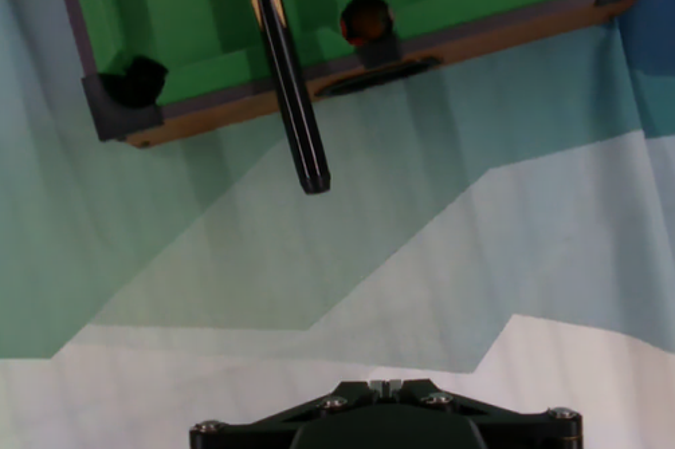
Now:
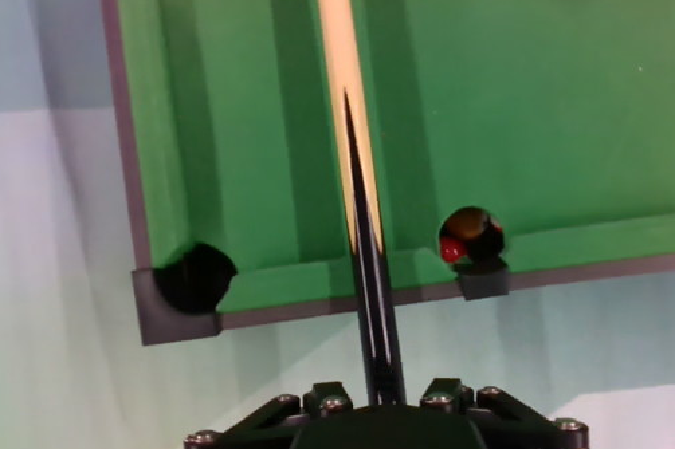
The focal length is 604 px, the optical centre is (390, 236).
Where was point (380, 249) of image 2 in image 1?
[283, 23]
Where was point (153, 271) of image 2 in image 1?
[99, 75]
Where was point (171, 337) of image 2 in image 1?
[122, 129]
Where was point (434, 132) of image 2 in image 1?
out of view
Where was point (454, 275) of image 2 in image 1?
[352, 47]
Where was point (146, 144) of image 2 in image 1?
out of view
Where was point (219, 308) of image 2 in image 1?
[158, 102]
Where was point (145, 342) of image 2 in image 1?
[102, 137]
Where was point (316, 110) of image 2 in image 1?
out of view
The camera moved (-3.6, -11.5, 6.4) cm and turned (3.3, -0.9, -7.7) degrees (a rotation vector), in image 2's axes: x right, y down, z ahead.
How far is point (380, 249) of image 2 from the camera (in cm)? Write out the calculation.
In image 1: (283, 23)
Lens distortion: small
With the camera's turn undone = (283, 23) rotated by (-3.3, 0.9, 7.7) degrees = (321, 50)
Disparity in y = 50 - 249 = -199 px
Pixels from centre = 50 - 236 = -186 px
Depth = (focal length × move down - pixels from centre × move ahead) / disparity = (604 × (-11.5) - (-186) × 6.4) / (-199) = (-6946 - (-1190.4)) / (-199) = -5755.6 / (-199) = 28.9 cm
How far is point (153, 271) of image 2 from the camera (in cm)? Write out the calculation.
In image 1: (99, 75)
Lens distortion: small
With the camera's turn undone = (99, 75) rotated by (-3.3, 0.9, 7.7) degrees = (136, 77)
Disparity in y = 77 - 271 = -194 px
Pixels from centre = 77 - 236 = -159 px
Depth = (focal length × move down - pixels from centre × move ahead) / disparity = (604 × (-11.5) - (-159) × 6.4) / (-194) = (-6946 - (-1017.6)) / (-194) = -5928.4 / (-194) = 30.6 cm
